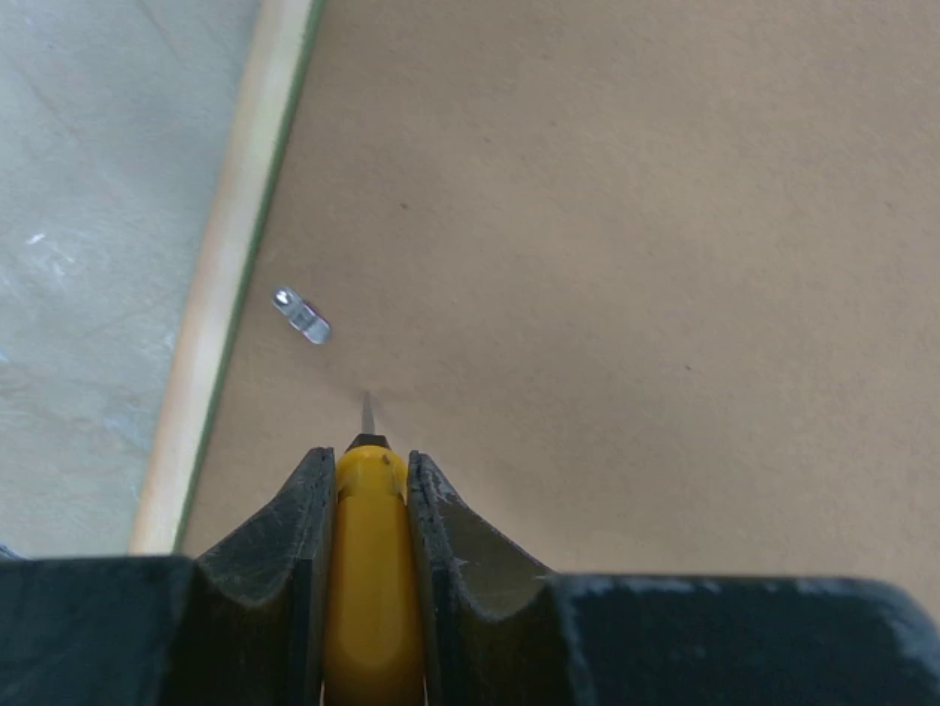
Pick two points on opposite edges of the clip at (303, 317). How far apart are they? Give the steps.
Real span ≈ 2.3 cm
Endpoints: (276, 292), (327, 340)
Span in the image = sqrt((327 - 276)^2 + (340 - 292)^2) = 70 px
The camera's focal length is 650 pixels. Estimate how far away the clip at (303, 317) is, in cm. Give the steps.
Depth = focal length * real span / span in the image = 650 * 2.3 / 70 = 21.4 cm
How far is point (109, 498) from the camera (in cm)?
23.8
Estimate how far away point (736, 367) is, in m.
0.21
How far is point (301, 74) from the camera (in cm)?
19.5
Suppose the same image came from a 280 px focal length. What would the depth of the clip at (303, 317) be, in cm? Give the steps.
Depth = focal length * real span / span in the image = 280 * 2.3 / 70 = 9.2 cm
